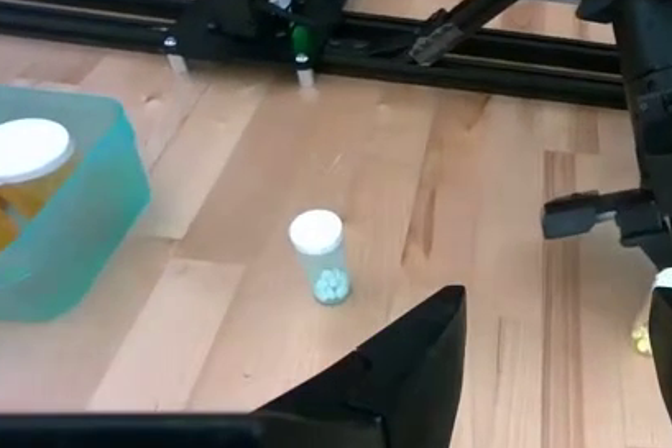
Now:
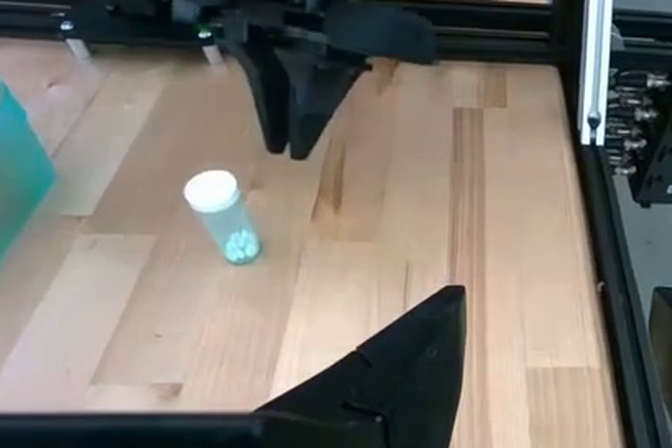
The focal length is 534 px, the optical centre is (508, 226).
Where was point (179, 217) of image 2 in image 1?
[271, 248]
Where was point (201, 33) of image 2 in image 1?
[298, 57]
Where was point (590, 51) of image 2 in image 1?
out of view
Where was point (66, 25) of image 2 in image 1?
[170, 41]
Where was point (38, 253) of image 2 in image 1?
[130, 275]
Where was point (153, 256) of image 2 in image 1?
[242, 288]
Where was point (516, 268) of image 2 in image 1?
[613, 332]
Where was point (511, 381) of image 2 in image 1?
out of view
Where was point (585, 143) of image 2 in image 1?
out of view
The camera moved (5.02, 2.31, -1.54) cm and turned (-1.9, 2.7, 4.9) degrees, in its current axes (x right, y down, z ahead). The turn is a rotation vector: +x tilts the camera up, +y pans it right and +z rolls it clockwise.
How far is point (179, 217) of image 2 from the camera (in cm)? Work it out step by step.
Match in image 1: (271, 248)
Lens distortion: small
With the camera's turn undone = (271, 248) rotated by (1.9, -2.7, -4.9) degrees = (243, 252)
Shift in x = 243 - 179 = 64 px
Pixels from centre = 243 - 508 = -265 px
Depth = (focal length × move right - pixels from centre × move ahead) / shift = (534 × 5.02 - (-265) × (-1.54)) / 64 = (2680.68 - 408.1) / 64 = 2272.58 / 64 = 35.5 cm
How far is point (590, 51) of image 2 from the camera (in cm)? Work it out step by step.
Match in image 1: out of view, so can't triangulate
Depth by eye ≈ 42.9 cm
